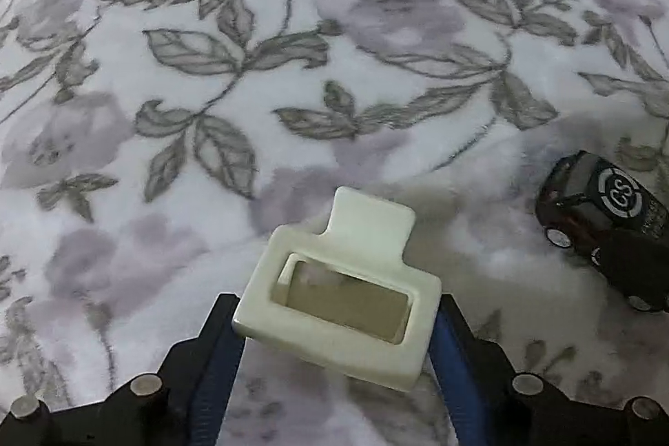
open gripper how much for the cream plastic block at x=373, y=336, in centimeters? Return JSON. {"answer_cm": 5.0}
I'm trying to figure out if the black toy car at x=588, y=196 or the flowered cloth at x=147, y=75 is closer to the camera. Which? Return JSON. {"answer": "black toy car"}
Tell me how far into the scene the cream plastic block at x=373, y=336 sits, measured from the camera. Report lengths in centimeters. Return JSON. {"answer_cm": 10.9}
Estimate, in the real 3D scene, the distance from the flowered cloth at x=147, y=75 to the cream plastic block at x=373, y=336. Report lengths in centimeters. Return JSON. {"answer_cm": 15.1}
